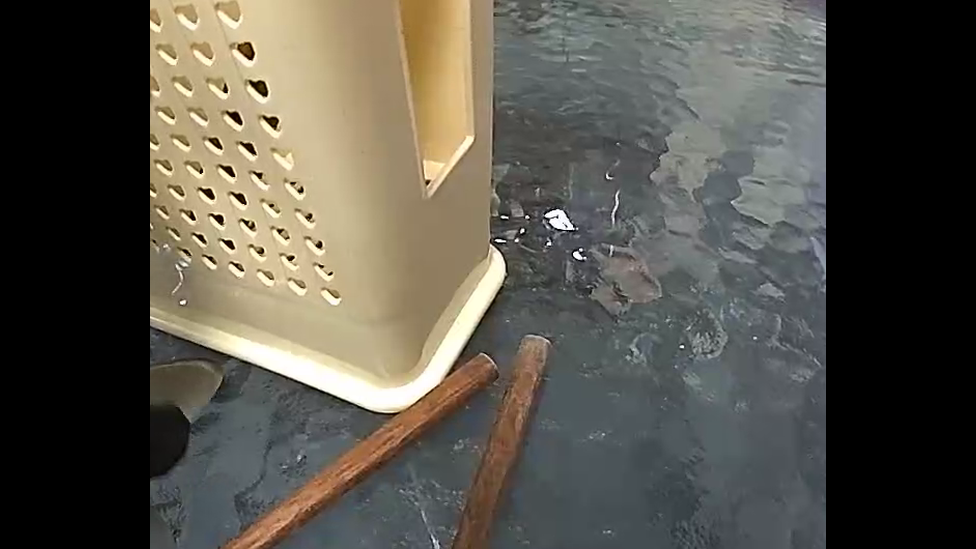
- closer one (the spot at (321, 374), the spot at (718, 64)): the spot at (321, 374)
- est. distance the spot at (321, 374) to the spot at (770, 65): 27.8 centimeters
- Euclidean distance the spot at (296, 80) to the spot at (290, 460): 9.8 centimeters
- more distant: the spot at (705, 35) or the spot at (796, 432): the spot at (705, 35)
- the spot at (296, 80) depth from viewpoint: 9.1 centimeters
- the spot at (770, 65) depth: 30.3 centimeters
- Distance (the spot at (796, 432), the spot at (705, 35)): 25.2 centimeters
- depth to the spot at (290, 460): 14.9 centimeters
